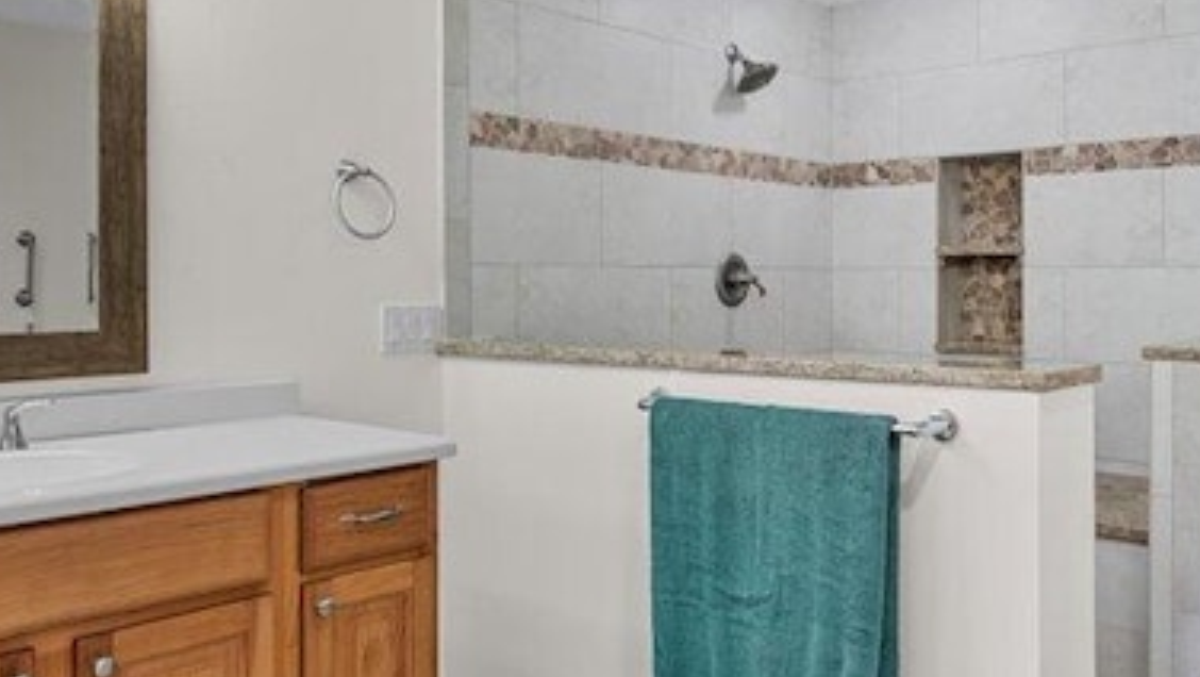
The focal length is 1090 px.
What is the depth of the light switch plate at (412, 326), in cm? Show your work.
Edge pixels: (379, 329), (446, 329)
True size ≈ 16.2 cm
Size in the image = 446 − 379 = 67 px
Distance = focal length × true size / size in the image = 1090 × 16.2 / 67 = 263.6 cm
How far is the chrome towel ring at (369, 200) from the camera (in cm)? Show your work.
Edge pixels: (363, 162), (364, 242)
True size ≈ 18.9 cm
Size in the image = √((364 − 363)² + (242 − 162)²) = 80 px
Distance = focal length × true size / size in the image = 1090 × 18.9 / 80 = 257.5 cm
